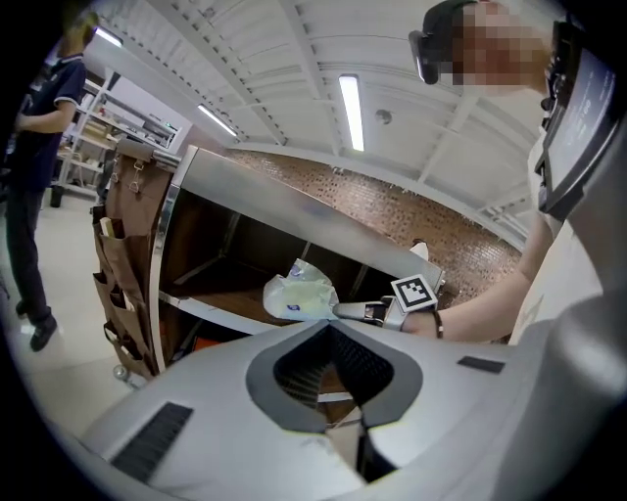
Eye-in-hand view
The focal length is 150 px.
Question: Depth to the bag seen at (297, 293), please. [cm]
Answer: 28.5 centimeters

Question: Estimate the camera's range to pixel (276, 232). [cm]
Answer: 65.3 centimeters

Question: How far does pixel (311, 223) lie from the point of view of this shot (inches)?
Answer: 10.8 inches

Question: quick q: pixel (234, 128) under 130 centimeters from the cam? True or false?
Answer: false

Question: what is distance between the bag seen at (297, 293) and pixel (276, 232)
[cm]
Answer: 43.0 centimeters

